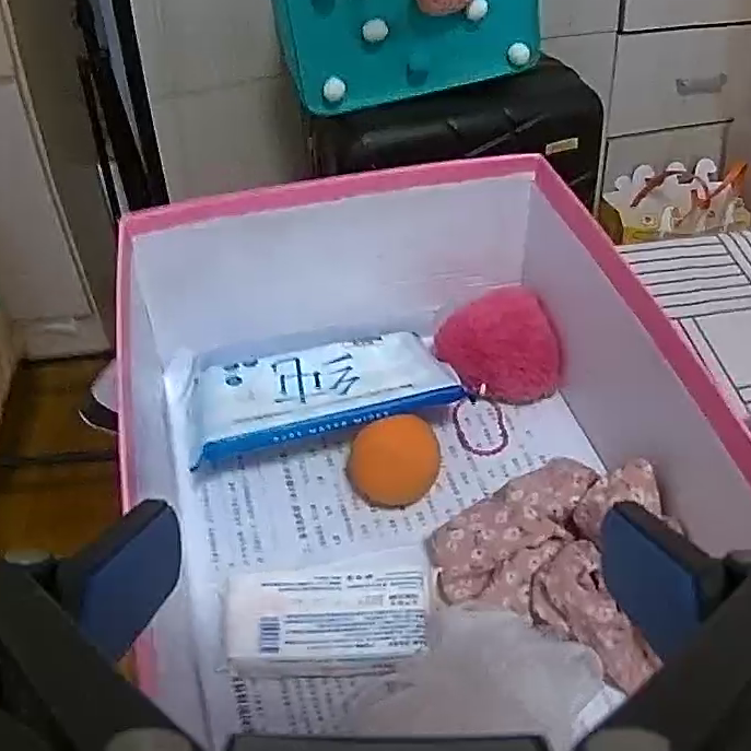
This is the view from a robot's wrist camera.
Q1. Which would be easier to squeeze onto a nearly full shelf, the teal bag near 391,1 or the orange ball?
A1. the orange ball

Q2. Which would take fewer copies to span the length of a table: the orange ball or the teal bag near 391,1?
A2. the teal bag

